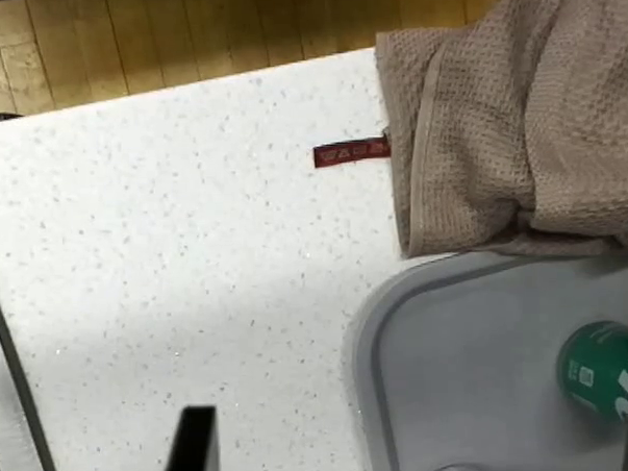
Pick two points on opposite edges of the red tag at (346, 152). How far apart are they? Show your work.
Physical size ~ 4.5 cm
Opposite edges: (313, 158), (389, 145)
Size in the image = sqrt((389 - 313)**2 + (158 - 145)**2) = 77 px
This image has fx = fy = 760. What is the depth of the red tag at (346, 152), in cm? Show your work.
Depth = focal length * physical size / size in the image = 760 * 4.5 / 77 = 44.4 cm
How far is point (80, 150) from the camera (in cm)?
40.4
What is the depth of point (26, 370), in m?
0.42
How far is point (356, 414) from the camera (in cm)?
47.5
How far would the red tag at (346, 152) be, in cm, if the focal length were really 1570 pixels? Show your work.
Depth = focal length * physical size / size in the image = 1570 * 4.5 / 77 = 91.8 cm
